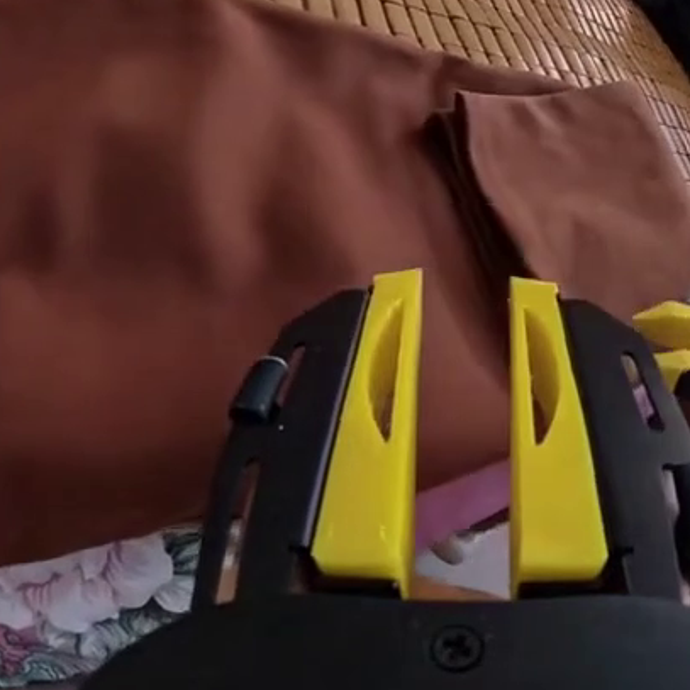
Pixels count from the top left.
Would the surface at (185,443) be more than 100mm from the camera in this shot? Write 1 for yes and 0 for no.
1

Would the surface at (565,97) be more than 200mm from the camera in this shot? Write 1 for yes and 0 for no.
1

Would the surface at (121,177) be more than 450mm from the camera in this shot? Write 1 for yes and 0 for no.
0

Would the surface at (155,38) be more than 100mm from the camera in this shot? Write 1 for yes and 0 for no.
1

Would the surface at (194,326) be more than 100mm from the camera in this shot? Write 1 for yes and 0 for no.
1

Would the surface at (595,433) be more than 55mm from the camera in this shot? Write 1 for yes and 0 for no.
1

Tell me the distance from the camera to the surface at (390,638).
53mm

